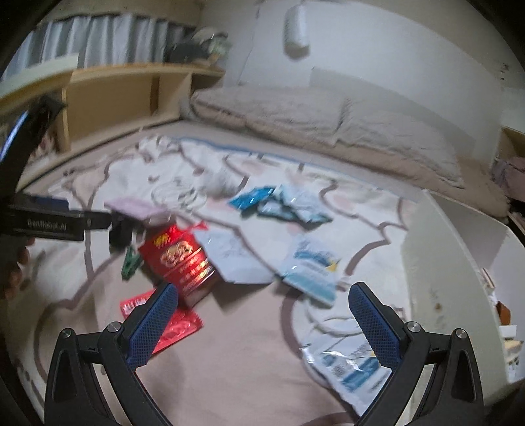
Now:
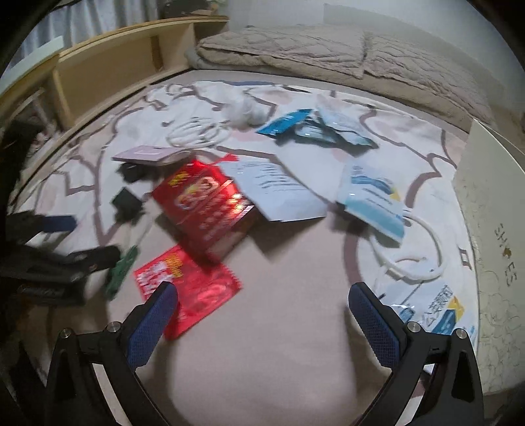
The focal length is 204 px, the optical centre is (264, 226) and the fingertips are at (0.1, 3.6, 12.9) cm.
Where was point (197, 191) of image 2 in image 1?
[176, 253]
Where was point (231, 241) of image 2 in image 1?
[198, 294]
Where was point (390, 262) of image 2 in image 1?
[318, 321]
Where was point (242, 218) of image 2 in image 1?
[208, 278]
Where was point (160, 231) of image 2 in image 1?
[143, 276]
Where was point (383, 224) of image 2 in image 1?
[316, 291]
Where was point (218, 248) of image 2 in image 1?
[188, 298]
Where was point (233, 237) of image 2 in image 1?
[199, 291]
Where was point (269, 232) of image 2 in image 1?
[225, 291]
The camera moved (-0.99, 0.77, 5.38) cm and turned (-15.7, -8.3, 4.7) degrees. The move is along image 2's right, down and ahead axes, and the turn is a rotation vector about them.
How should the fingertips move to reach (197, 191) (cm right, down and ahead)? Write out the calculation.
Match in image 1: (176, 253)
Lens distortion: too large to triangulate
Depth by eye ≈ 14.9 cm
Right of the camera ≈ -5.2 cm
Down from the camera ≈ -2.7 cm
Offset = (right, down, depth) - fingertips = (-5.2, -2.7, 14.9) - (0.1, 3.6, 12.9) = (-5.3, -6.3, 2.0) cm
Between the fingers? no
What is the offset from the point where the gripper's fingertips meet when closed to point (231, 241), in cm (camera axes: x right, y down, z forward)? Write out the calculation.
Match in image 1: (198, 294)
Lens distortion: small
With the camera's turn undone = (198, 294) rotated by (15.7, 8.3, -4.7) degrees = (235, 238)
Disparity in x = 235 - 231 = 4 px, too small to triangulate
Depth by eye ≈ 13.5 cm
Right of the camera = (x - centre x) · depth / focal length = (231 - 264) · 13.5 / 204 = -2.2 cm
Down from the camera = (y - centre y) · depth / focal length = (241 - 226) · 13.5 / 204 = 1.0 cm
Offset = (right, down, depth) - fingertips = (-2.2, 1.0, 13.5) - (0.1, 3.6, 12.9) = (-2.3, -2.6, 0.6) cm
Between the fingers? no
